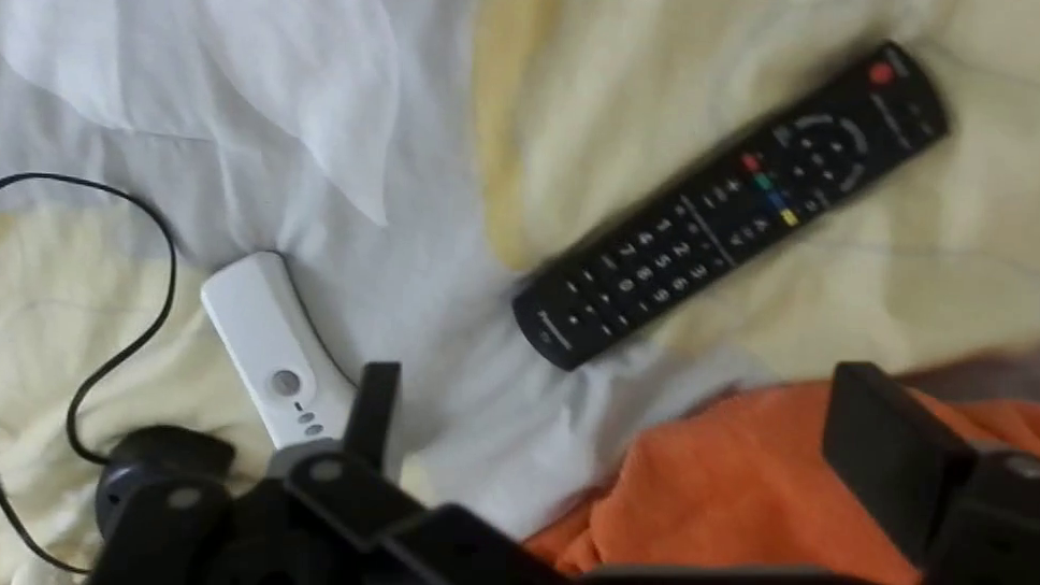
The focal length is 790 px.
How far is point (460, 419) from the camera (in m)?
0.445
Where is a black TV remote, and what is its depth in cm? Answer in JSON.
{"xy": [734, 207], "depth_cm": 36.4}
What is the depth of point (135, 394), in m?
0.464
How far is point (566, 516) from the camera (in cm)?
44.5
